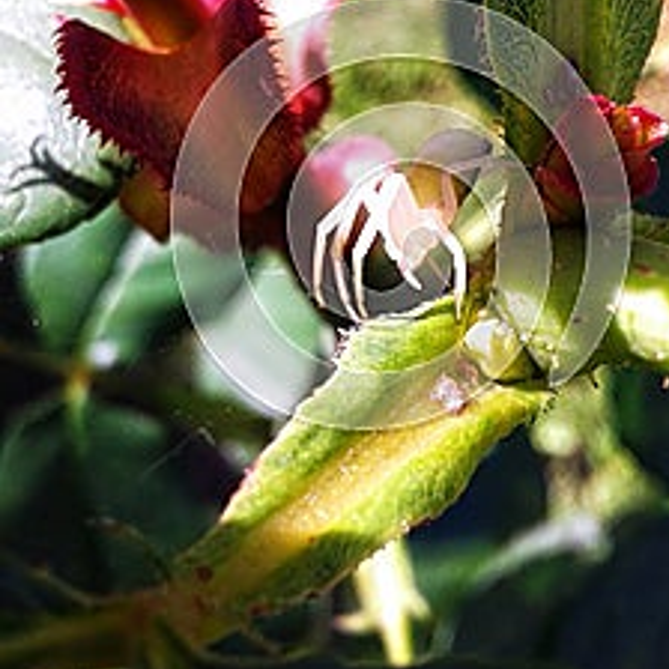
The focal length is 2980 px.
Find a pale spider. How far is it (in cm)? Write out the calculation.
Pixel: (401, 219)
Endpoints: (315, 297), (488, 141)
Size in pixels = sqrt((488 - 315)^2 + (297 - 141)^2) = 233 px
Real size ≈ 1.1 cm
Depth = focal length * real size / size in pixels = 2980 * 1.1 / 233 = 14.1 cm
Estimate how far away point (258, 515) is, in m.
0.140
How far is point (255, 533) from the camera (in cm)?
14.0
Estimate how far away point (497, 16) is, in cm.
14.4
